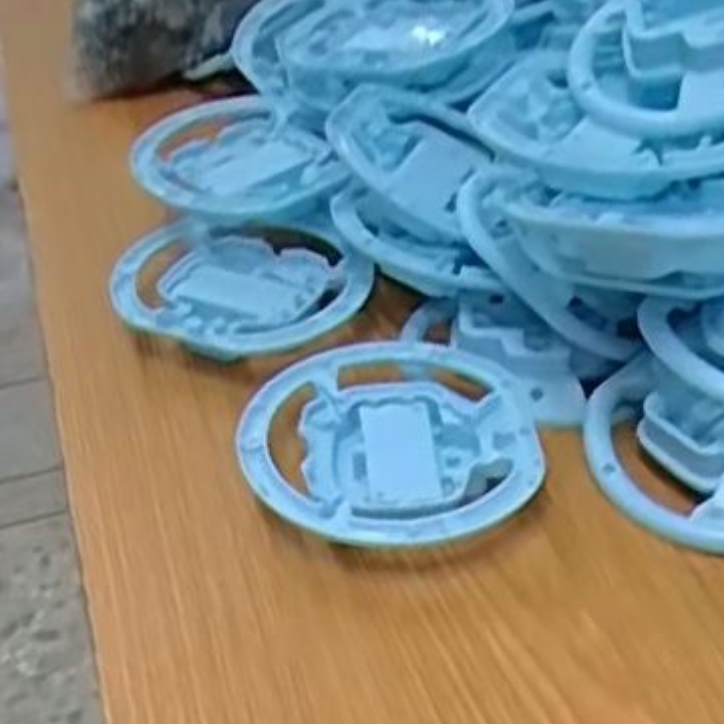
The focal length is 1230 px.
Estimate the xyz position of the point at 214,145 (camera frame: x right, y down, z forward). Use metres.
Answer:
(-0.070, -0.102, 0.592)

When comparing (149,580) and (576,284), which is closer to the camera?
(149,580)

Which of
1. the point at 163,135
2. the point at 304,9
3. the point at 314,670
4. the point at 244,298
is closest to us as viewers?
the point at 314,670

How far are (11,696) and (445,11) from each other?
1.071m

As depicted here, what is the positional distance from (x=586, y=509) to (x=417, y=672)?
9.4 cm

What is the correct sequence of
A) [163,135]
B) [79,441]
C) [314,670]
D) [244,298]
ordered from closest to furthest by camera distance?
1. [314,670]
2. [79,441]
3. [244,298]
4. [163,135]

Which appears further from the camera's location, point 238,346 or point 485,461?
point 238,346

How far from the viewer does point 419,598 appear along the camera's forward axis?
1.300ft

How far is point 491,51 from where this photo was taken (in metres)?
0.603

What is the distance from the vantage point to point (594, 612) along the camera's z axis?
386 mm

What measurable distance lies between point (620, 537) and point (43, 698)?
1131 mm

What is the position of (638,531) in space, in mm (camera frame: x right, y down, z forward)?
(93, 58, 417)

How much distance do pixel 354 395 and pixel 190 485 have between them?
7.0cm

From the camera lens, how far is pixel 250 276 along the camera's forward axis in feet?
1.798

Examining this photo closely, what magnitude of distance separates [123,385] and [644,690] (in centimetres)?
24.9

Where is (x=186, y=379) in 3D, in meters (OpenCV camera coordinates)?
(-0.073, 0.007, 0.506)

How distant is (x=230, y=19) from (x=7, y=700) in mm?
984

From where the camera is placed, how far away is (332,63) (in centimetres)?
60.0

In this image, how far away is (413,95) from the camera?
0.568m

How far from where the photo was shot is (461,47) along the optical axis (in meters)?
0.585

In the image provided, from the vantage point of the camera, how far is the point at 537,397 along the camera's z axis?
466 millimetres

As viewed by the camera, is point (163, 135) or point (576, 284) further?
point (163, 135)

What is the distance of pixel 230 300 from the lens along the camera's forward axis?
53.4 cm
